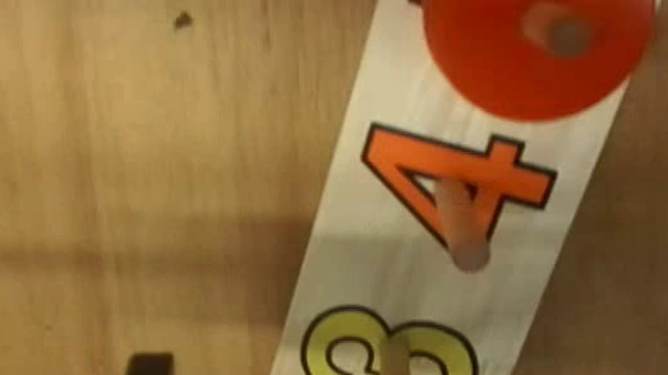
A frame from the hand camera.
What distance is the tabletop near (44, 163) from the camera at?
22.2 centimeters
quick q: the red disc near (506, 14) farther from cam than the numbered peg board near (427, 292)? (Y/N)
N
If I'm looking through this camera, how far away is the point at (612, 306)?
22.5 centimeters
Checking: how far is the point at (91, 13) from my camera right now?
21.1 centimeters
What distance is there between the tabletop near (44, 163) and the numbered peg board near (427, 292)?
9.7 centimeters
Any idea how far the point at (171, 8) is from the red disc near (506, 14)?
7.3 centimeters
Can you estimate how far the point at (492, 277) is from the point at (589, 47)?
6.0 centimeters
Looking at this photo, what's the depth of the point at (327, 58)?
21.2 centimeters
